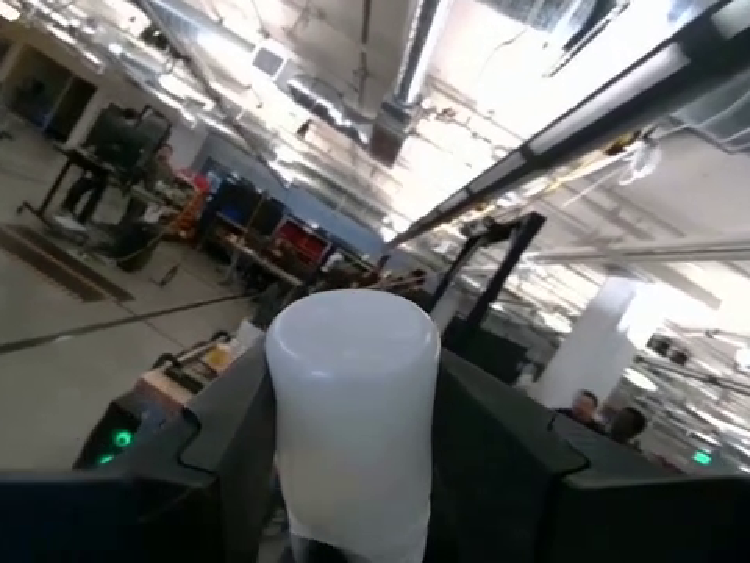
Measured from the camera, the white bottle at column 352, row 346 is 9 centimetres away.
